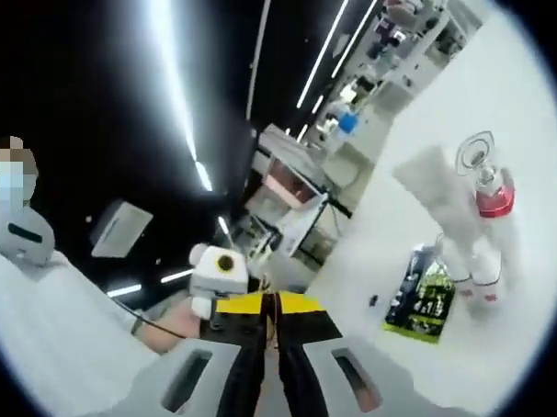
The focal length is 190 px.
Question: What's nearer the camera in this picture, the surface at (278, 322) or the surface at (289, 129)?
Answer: surface at (278, 322)

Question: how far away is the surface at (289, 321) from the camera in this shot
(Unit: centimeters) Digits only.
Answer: 8

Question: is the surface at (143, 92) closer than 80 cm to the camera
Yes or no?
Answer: no

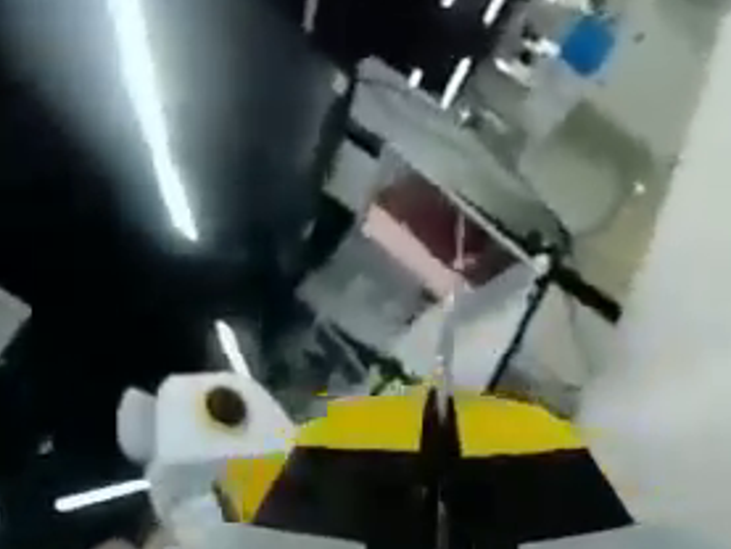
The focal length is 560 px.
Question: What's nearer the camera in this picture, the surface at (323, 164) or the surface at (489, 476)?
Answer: surface at (489, 476)

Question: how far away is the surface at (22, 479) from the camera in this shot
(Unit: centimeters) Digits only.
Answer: 384

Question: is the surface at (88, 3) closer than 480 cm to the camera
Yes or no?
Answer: yes

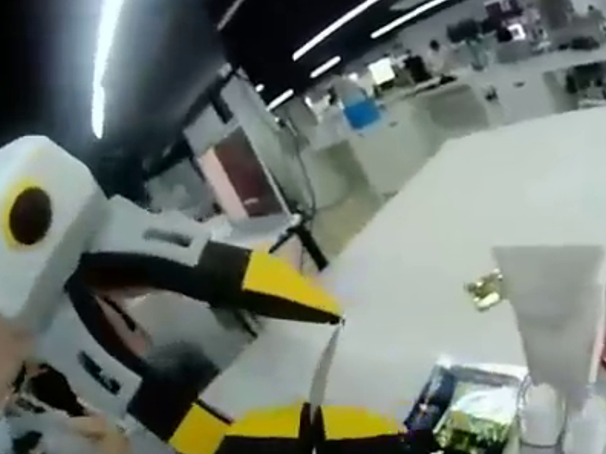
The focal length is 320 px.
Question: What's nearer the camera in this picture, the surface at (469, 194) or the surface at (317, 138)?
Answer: surface at (469, 194)

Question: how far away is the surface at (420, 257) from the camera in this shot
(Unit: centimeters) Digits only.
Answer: 54

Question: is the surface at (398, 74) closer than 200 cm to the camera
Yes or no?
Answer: no

